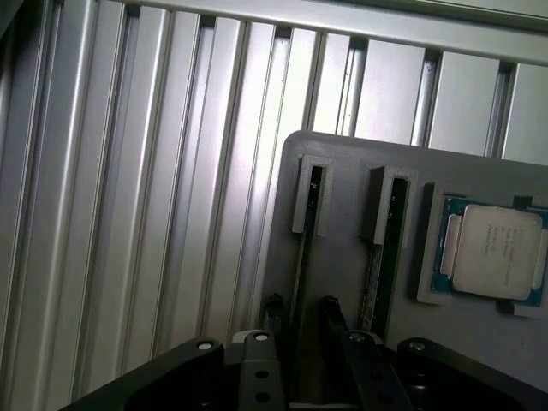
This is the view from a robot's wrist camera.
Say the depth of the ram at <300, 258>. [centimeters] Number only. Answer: 16.9
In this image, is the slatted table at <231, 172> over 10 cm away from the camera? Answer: yep
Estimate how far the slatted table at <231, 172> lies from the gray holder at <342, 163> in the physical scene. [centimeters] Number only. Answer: 5.8
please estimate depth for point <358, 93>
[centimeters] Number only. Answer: 17.9
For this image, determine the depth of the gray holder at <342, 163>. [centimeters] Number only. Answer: 17.0
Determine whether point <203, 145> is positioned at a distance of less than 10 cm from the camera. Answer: nope
